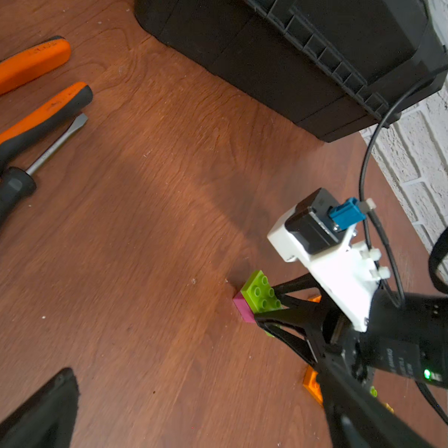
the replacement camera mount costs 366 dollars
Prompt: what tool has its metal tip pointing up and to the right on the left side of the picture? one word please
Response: screwdriver

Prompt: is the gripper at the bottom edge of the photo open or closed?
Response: it's open, with its two fingers spread wide apart.

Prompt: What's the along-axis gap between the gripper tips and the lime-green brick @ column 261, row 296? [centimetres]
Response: About 16 cm.

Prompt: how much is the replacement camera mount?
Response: the replacement camera mount costs 366 dollars.

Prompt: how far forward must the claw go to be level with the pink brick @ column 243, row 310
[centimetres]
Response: 15 cm.

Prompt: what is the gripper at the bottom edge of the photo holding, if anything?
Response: nothing in view

